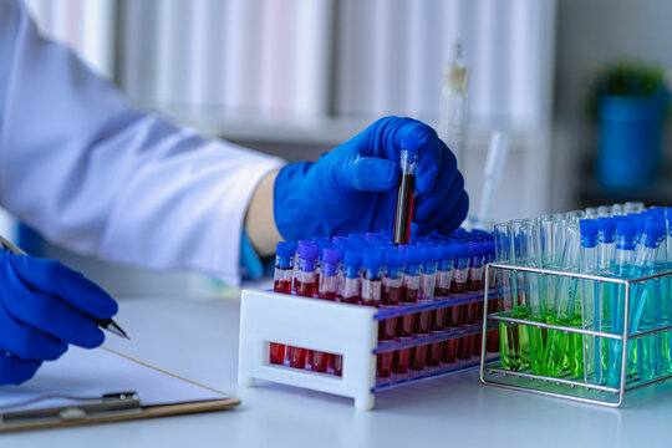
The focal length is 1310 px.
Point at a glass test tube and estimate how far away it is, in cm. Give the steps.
Location: (619, 295)
Opposite edges: (612, 386), (626, 220)
Size in the image = √((626 − 612)² + (386 − 220)²) = 167 px
True size ≈ 10.5 cm
Depth = focal length × true size ÷ size in the image = 1310 × 10.5 ÷ 167 = 82.4 cm
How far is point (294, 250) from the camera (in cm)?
83.8
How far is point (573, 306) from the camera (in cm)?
83.2
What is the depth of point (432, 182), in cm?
90.4
